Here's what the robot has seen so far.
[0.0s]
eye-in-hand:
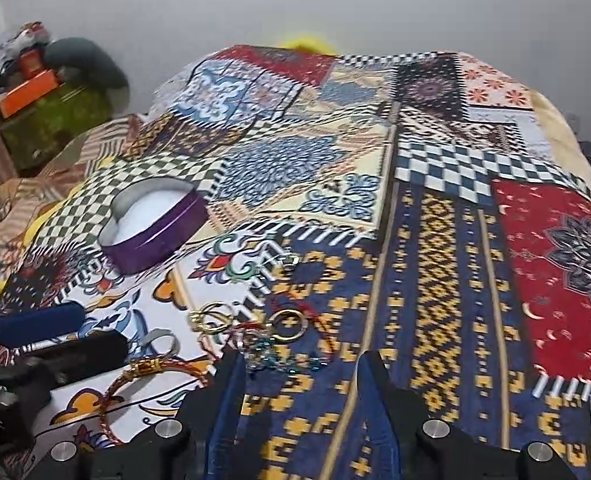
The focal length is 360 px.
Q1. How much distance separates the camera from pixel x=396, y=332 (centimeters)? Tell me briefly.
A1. About 15.8 cm.

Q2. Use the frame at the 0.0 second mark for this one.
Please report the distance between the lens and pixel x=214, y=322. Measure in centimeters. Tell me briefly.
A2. It's 18.4 cm away.

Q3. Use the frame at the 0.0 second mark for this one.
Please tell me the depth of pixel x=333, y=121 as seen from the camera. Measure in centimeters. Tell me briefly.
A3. Close to 42.2 cm.

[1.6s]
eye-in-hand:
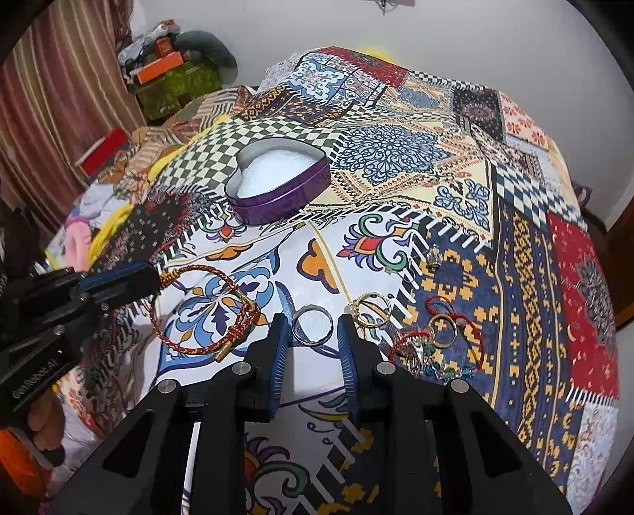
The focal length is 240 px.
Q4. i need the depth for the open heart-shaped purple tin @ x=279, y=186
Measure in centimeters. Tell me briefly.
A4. The depth is 19.8 cm.

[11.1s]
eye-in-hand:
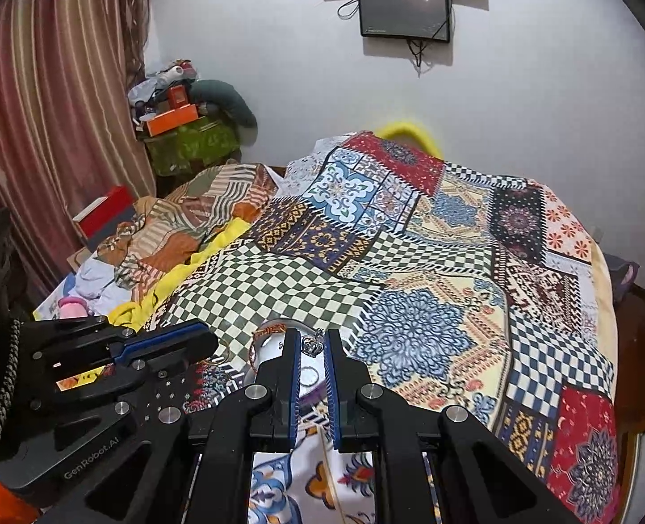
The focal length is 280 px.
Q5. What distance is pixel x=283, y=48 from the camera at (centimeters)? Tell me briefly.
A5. Somewhere near 113.8 cm.

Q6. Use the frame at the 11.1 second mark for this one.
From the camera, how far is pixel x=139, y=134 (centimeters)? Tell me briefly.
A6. Somewhere near 127.8 cm.

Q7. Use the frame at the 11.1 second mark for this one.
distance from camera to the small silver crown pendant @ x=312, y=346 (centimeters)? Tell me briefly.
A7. The camera is 27.6 cm from the small silver crown pendant @ x=312, y=346.

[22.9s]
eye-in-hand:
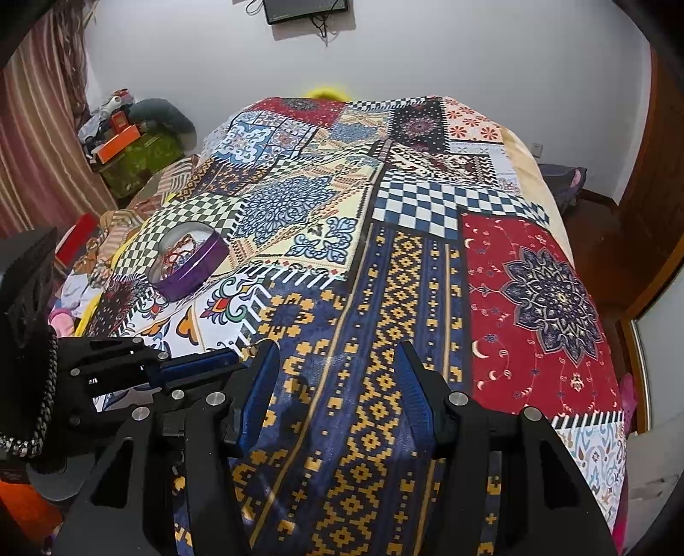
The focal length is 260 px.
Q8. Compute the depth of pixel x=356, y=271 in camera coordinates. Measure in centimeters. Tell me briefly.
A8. 20.3 cm, roughly.

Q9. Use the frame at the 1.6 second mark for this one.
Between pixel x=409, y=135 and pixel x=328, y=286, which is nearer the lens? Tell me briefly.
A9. Pixel x=328, y=286 is nearer.

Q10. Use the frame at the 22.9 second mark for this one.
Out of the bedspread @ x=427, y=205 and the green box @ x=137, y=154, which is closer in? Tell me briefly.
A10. Looks like the bedspread.

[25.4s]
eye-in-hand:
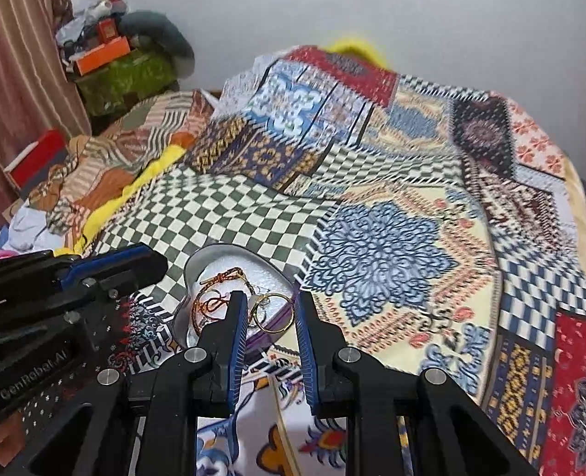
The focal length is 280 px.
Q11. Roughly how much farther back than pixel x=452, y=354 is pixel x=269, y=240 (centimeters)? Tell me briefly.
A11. By about 11.2 cm.

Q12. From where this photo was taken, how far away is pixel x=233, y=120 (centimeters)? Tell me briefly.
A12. Maybe 42.7 cm.

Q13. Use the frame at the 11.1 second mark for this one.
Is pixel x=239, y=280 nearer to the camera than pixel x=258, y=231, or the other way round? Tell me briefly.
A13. The closer one is pixel x=239, y=280.

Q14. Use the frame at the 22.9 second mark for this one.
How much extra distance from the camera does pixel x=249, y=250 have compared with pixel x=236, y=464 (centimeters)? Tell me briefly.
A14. By about 17.2 cm.

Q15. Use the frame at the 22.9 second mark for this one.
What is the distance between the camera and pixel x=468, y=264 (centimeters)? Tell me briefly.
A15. Estimated at 20.5 cm.

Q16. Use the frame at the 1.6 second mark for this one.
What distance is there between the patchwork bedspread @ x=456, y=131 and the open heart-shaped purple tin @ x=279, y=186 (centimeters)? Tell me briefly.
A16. Around 25.2 cm.

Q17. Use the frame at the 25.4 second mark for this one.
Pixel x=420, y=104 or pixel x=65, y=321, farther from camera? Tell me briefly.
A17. The farther one is pixel x=420, y=104.

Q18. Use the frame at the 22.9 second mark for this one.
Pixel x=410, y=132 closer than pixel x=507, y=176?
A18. No.

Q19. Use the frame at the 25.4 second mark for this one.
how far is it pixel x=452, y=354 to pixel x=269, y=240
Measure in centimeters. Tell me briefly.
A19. About 19.2 cm apart.

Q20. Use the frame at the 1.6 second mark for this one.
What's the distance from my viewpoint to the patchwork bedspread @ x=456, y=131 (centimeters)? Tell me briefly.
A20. I'd say 24.9 cm.

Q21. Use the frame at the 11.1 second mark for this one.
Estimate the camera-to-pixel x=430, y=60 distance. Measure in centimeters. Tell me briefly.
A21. It's roughly 92.7 cm from the lens.

